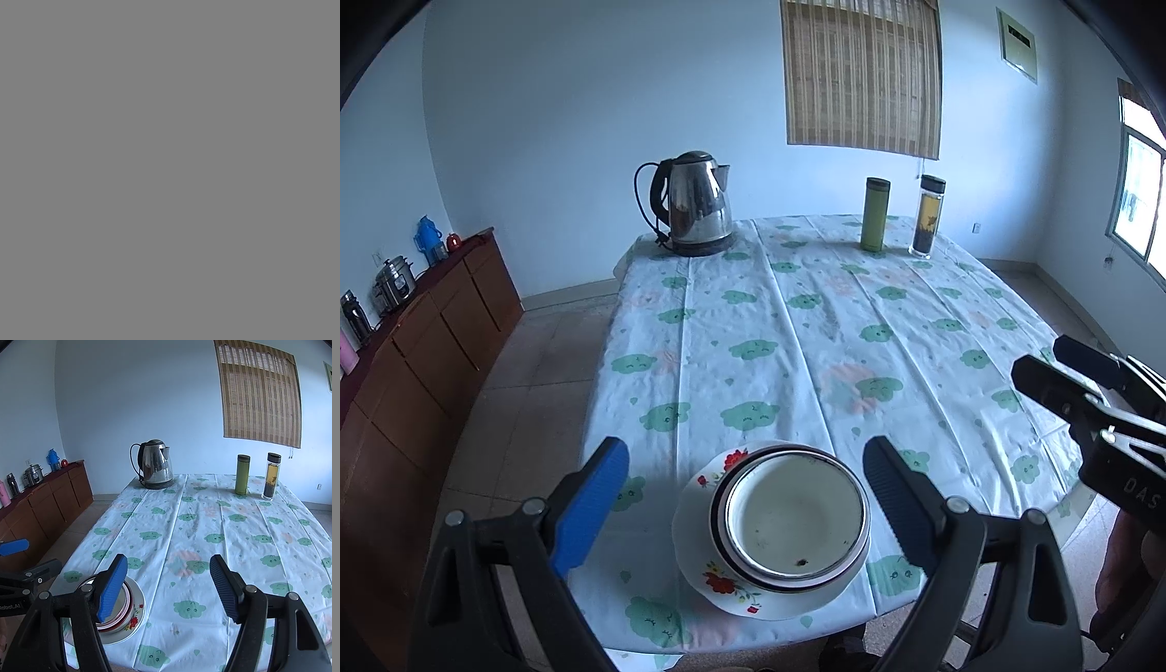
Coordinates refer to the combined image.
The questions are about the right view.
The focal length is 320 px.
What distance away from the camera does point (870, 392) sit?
404 mm

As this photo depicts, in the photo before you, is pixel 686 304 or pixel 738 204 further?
pixel 738 204

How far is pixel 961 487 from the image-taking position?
285 millimetres

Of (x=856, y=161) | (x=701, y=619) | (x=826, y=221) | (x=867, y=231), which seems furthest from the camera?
(x=856, y=161)

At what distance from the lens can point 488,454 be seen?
119.7 centimetres

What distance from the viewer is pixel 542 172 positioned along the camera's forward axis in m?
1.506

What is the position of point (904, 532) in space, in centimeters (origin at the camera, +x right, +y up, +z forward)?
(4.7, -5.3, 7.4)

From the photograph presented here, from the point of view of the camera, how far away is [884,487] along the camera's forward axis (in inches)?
3.57

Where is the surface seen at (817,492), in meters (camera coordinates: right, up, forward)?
(0.062, -0.118, 0.244)

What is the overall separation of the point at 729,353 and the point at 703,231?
38.1 cm

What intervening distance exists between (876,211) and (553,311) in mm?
2287

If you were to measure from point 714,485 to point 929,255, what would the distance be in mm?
780

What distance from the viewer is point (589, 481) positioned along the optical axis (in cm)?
7.8

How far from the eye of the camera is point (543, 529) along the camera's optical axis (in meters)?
0.059

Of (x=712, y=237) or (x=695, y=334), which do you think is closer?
(x=695, y=334)

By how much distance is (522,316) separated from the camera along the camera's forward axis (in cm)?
208.4

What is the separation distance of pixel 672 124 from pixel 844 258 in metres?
1.544
